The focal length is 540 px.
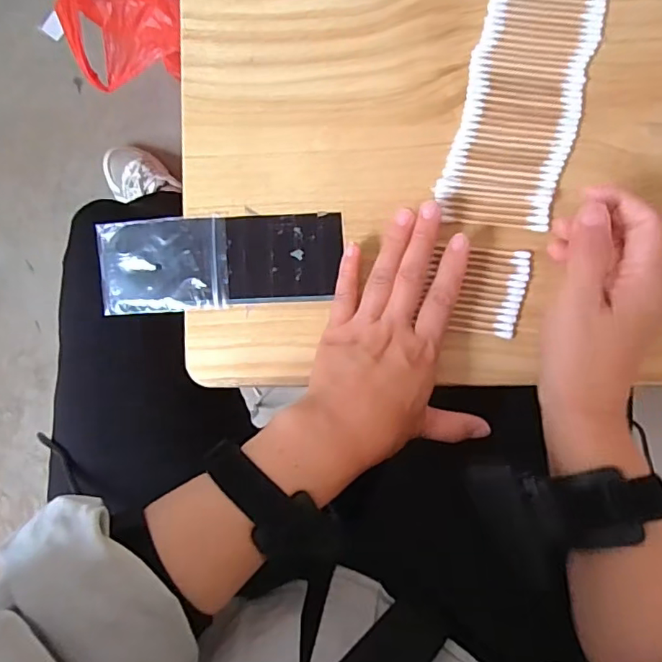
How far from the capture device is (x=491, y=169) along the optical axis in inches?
14.30

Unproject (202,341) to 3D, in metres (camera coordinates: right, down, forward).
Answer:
(-0.092, 0.007, 0.376)

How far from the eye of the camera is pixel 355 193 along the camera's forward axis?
370 mm

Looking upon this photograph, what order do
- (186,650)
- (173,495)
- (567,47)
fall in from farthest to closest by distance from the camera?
(567,47) → (173,495) → (186,650)

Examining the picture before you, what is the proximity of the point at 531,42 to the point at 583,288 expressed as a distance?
7.17 inches

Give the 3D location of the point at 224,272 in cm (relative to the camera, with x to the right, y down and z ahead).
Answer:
(-7.6, -4.1, 37.3)

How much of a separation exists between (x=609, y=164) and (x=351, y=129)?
0.169 metres

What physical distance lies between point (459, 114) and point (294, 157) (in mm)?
113

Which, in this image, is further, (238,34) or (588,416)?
(238,34)

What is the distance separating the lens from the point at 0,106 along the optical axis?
0.909 metres

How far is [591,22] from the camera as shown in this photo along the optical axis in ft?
1.189

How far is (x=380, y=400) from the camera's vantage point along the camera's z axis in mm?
313

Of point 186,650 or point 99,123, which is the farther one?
point 99,123

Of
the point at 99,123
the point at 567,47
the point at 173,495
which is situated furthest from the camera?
the point at 99,123

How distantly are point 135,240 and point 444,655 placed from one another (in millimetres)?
327

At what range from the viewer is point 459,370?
14.57 inches

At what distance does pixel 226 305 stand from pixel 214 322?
0.048ft

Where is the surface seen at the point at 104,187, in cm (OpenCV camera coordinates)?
(-40.6, -25.6, 92.3)

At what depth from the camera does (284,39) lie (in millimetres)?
372

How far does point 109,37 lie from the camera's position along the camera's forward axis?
75.3 centimetres

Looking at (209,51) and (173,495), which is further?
(209,51)

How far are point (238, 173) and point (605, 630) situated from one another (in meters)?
0.338

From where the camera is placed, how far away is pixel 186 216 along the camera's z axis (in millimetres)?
374
